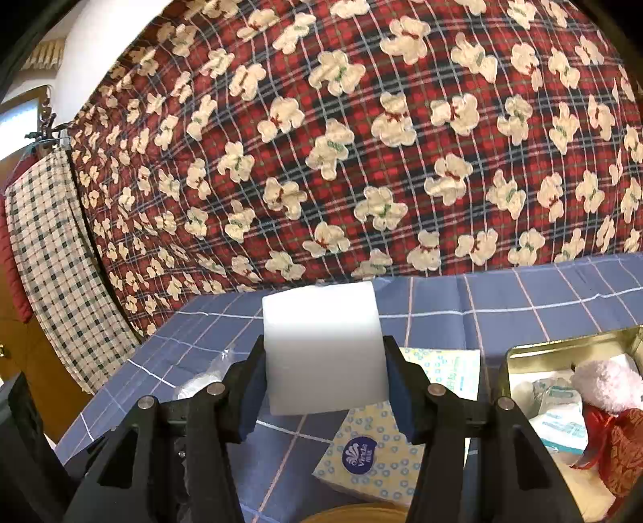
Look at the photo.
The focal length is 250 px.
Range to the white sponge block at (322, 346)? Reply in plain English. The white sponge block at (322, 346) lies at roughly 9.9 centimetres from the camera.
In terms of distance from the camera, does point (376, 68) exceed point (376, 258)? nope
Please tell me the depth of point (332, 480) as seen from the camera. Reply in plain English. Point (332, 480) has a depth from the camera of 11.4 centimetres.
